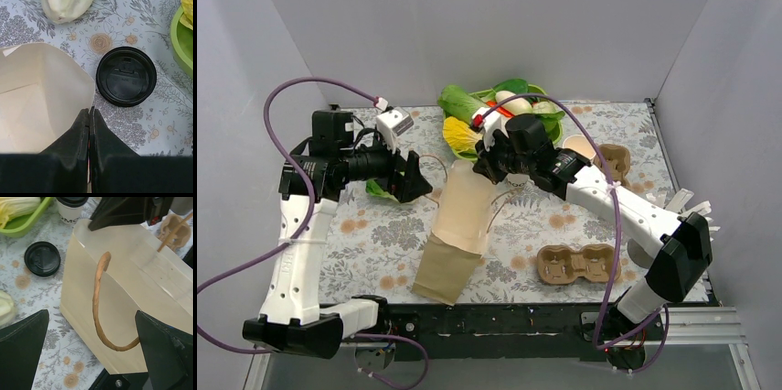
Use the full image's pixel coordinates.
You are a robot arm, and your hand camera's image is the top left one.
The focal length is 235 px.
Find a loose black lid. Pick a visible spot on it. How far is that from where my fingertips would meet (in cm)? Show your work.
Where the fingertips would meet: at (90, 114), depth ≈ 14.9 cm
Loose black lid: at (126, 76), depth ≈ 37.1 cm
Ahead = object depth − fingertip depth = 37.1 − 14.9 = 22.2 cm
Right of the fingertips ≈ 5.5 cm
Down from the fingertips ≈ -3.2 cm
Total distance = √(ahead² + right² + down²) = √(22.2² + 5.5² + (-3.2)²) = 23.1 cm
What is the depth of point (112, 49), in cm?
37.6
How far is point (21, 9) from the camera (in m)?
0.443
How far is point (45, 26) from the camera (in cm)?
43.2
